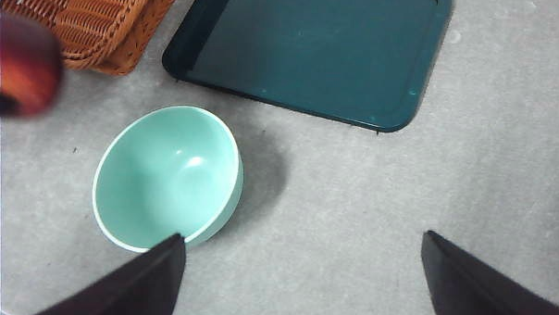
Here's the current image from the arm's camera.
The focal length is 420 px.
1. how far is the plum off the gripper line vertically in the hand cam
Use mm. Answer in a sentence.
Seen from the wrist camera, the plum sits off the gripper axis vertically, at 32 mm up.
2. Should you shift left or right to be lined up with the plum? Answer in a sentence.
Compared with the jaws, the plum is off to the left.
3. How far does the dark tray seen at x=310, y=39 sit from the gripper fingertips (mm)? Answer in a sentence.
From the fingertips, the distance to the dark tray comes to 321 mm.
4. I want to know how far the bowl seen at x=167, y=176 is from the camera. Use mm. Answer in a sentence.
The camera sees the bowl at a depth of 384 mm.
5. The bowl: left or right of the hand? Answer in a sentence.
To bring the tool in line with the bowl, nudge it left.
